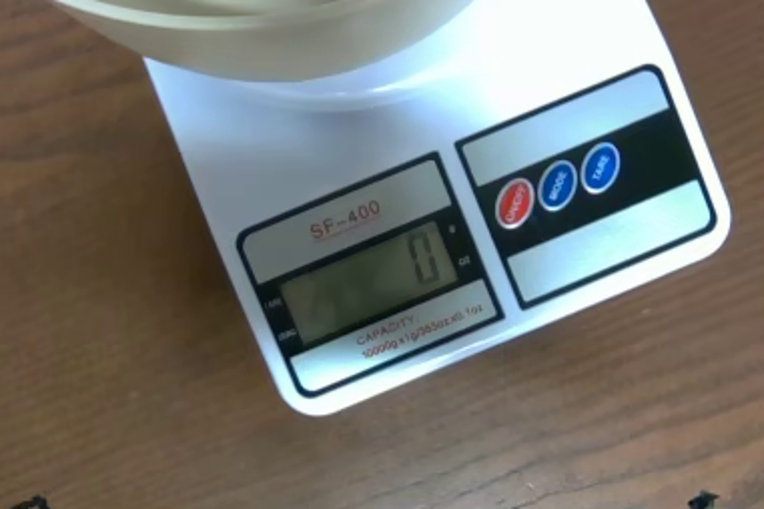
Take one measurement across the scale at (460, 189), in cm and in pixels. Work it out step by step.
True size: about 15.0 cm
Edge pixels: (217, 246), (673, 63)
Size in the image = sqrt((673 - 217)^2 + (246 - 63)^2) = 491 px
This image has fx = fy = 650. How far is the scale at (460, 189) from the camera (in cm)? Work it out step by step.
Distance = focal length * true size / size in the image = 650 * 15.0 / 491 = 19.9 cm
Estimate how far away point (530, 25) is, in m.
0.199
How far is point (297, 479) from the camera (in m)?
0.213
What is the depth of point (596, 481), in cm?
21.0
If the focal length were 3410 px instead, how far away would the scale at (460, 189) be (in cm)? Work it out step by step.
Distance = focal length * true size / size in the image = 3410 * 15.0 / 491 = 104.2 cm
